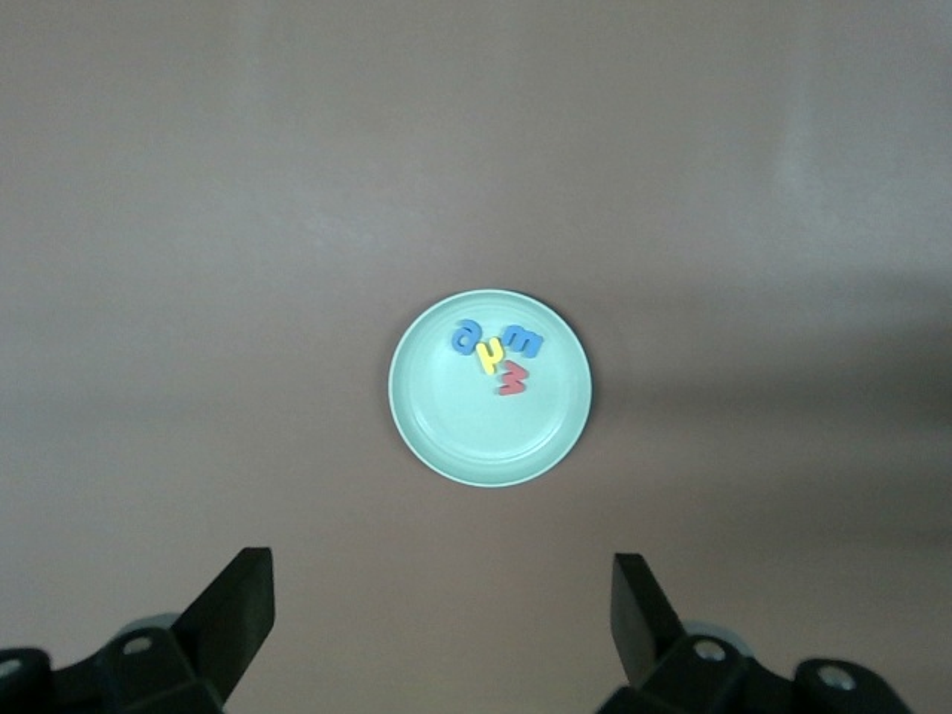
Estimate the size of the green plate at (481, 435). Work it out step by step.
True span ≈ 20.0 cm
Edges: (388, 388), (591, 388)
Apparent span = 591 − 388 = 203 px
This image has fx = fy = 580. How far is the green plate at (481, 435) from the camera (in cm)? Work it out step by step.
Distance from the camera = focal length × true span / apparent span = 580 × 20.0 / 203 = 57.1 cm
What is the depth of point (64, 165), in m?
0.579
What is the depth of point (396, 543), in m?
0.628
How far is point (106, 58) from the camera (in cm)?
55.9
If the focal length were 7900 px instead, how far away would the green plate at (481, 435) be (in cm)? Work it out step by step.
Distance from the camera = focal length × true span / apparent span = 7900 × 20.0 / 203 = 778.3 cm
